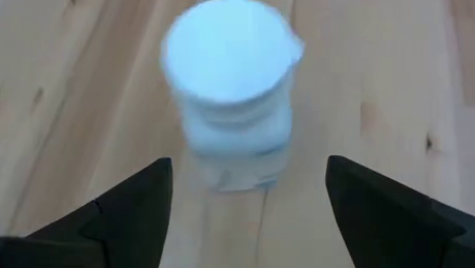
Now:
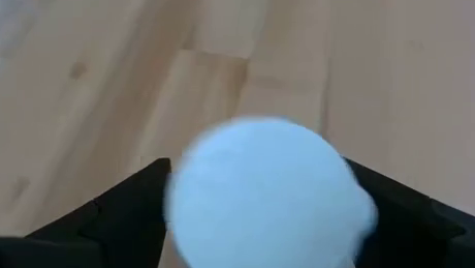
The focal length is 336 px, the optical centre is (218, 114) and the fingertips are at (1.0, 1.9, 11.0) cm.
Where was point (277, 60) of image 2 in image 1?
out of view
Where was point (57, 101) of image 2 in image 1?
[59, 26]
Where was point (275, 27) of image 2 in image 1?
out of view
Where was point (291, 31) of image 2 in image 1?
out of view
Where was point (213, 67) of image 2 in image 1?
out of view
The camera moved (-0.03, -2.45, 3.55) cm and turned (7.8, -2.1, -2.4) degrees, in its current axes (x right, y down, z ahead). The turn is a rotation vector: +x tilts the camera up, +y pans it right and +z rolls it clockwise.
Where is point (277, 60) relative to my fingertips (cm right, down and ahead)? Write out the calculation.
Match in image 1: out of view, so can't triangulate
Estimated depth ≈ 19.4 cm
Right of the camera = (x − centre x) × depth / focal length = (277 − 218) × 19.4 / 336 = 3.4 cm
Down from the camera = (y − centre y) × depth / focal length = (60 − 114) × 19.4 / 336 = -3.1 cm
From the fingertips = (right, down, depth) − fingertips = (3.4, -3.1, 19.4) − (1.0, 1.9, 11.0) = (2.4, -5.0, 8.4) cm
Is that point where the fingertips would close? no
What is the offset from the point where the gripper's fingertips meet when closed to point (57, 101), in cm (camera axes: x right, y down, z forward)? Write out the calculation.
Match in image 1: (59, 26)
Lens distortion: small
Corrected for the turn = (59, 26) rotated by (-7.8, 2.1, 2.4) degrees = (81, 68)
Disparity in y = 68 − 101 = -33 px
Pixels from centre = 68 − 114 = -46 px
Depth = (focal length × move down − pixels from centre × move ahead) / disparity = (336 × (-2.45) − (-46) × 3.55) / (-33) = (-823.2 − (-163.3)) / (-33) = -659.9 / (-33) = 20.0 cm
Right of the camera = (x − centre x) × depth / focal length = (57 − 218) × 20.0 / 336 = -9.6 cm
Down from the camera = (y − centre y) × depth / focal length = (101 − 114) × 20.0 / 336 = -0.8 cm
From the fingertips = (right, down, depth) − fingertips = (-9.6, -0.8, 20.0) − (1.0, 1.9, 11.0) = (-10.6, -2.7, 9.0) cm
Is that point where the fingertips would close? no
